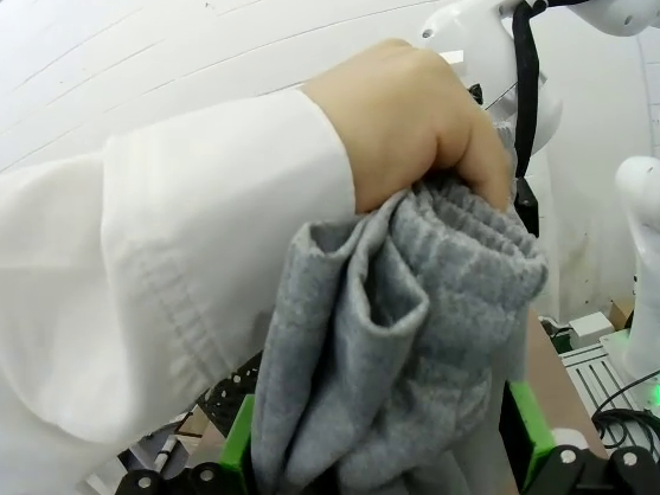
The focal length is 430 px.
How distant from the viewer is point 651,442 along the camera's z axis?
1.594 feet

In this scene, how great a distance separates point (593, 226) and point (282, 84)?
55.89 inches

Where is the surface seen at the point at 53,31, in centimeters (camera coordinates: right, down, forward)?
(-131.9, -103.7, 155.5)

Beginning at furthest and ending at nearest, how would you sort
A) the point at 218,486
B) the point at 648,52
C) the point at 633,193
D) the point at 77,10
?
the point at 77,10, the point at 648,52, the point at 633,193, the point at 218,486

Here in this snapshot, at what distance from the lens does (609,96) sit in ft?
4.573

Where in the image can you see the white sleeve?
(139, 276)

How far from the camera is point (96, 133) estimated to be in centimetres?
174.7

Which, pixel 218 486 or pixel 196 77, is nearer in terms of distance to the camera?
pixel 218 486

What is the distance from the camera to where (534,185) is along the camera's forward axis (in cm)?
156.4

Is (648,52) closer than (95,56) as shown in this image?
Yes

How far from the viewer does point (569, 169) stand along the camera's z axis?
5.006 ft

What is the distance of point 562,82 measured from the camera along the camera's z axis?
4.633ft

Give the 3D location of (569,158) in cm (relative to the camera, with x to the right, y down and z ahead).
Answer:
(95.9, -36.5, 151.2)

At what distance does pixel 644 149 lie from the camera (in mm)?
1441

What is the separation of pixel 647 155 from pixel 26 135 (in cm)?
293.7

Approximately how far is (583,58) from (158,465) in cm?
260.7

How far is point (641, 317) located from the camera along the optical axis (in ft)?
1.959

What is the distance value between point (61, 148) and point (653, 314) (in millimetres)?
2312
